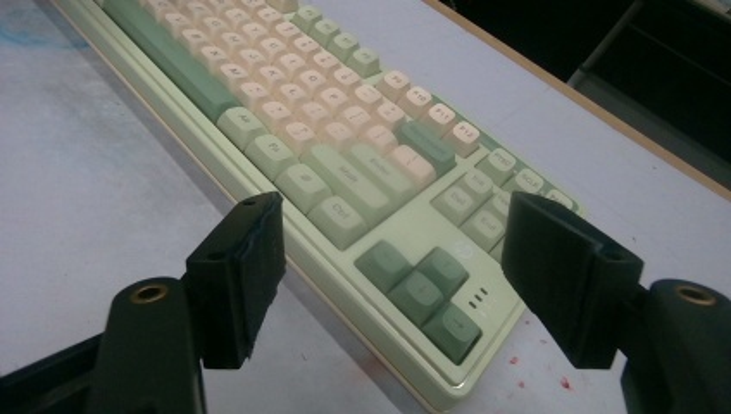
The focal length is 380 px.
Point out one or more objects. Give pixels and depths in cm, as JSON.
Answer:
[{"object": "keyboard", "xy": [328, 147], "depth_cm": 19.0}, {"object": "arrow keys", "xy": [423, 288], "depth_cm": 15.2}]

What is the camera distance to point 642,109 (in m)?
1.398

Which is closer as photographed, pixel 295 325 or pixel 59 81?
pixel 295 325

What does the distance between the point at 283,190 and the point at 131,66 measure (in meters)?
0.117

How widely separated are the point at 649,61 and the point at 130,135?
1669 mm

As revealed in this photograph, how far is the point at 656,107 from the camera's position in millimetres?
1369

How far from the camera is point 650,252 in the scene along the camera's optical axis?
0.890ft

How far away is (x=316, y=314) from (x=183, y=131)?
0.114 m

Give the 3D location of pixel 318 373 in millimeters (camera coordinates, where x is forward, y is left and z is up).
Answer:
(148, 18, -66)

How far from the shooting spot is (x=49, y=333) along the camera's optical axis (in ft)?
0.423

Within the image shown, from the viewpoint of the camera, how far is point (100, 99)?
0.673 ft

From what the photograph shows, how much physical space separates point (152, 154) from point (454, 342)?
0.171 meters

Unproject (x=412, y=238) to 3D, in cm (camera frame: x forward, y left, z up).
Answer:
(17.6, -2.3, -1.5)

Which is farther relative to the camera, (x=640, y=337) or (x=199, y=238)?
(x=199, y=238)

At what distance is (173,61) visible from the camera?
0.201m

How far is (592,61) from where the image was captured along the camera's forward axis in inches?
56.51

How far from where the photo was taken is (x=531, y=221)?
86mm

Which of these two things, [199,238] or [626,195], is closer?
[199,238]
